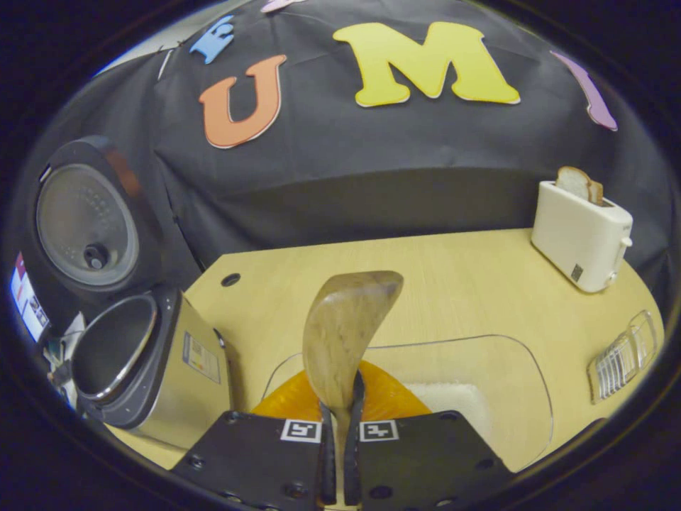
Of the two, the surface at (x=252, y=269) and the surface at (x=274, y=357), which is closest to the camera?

surface at (x=274, y=357)

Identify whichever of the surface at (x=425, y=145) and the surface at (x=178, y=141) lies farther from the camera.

surface at (x=178, y=141)

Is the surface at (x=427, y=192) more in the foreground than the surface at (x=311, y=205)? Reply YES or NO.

YES

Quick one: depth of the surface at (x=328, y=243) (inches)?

26.2

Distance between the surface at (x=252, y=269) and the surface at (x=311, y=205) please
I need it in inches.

9.5

